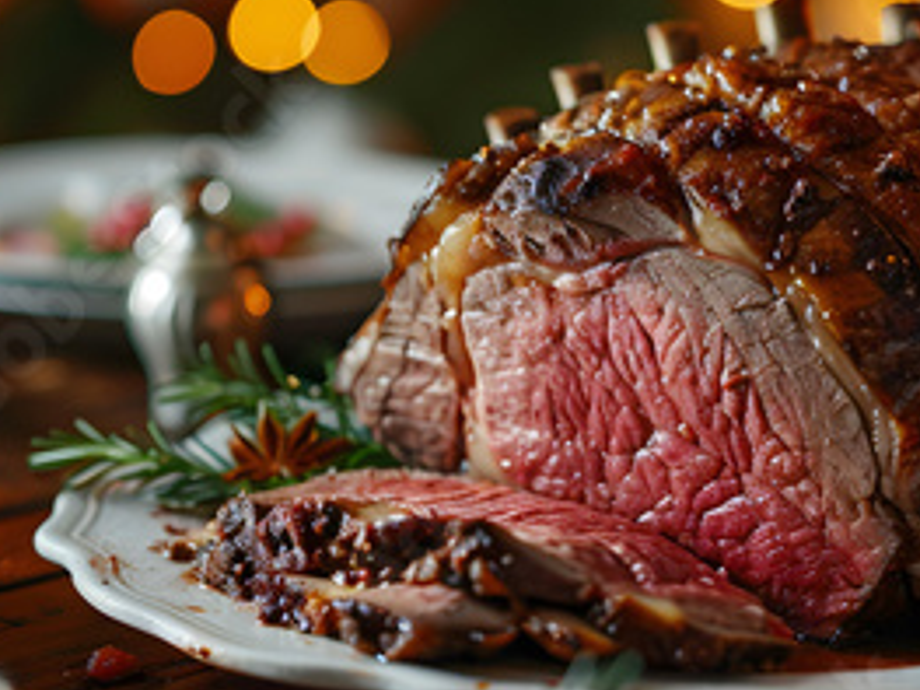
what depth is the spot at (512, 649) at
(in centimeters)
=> around 66.8 cm
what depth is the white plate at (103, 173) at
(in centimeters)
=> around 119.6 cm
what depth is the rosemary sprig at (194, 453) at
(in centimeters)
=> around 83.3 cm
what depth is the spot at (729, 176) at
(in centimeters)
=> around 70.4 cm
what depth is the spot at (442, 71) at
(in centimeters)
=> around 149.1 cm
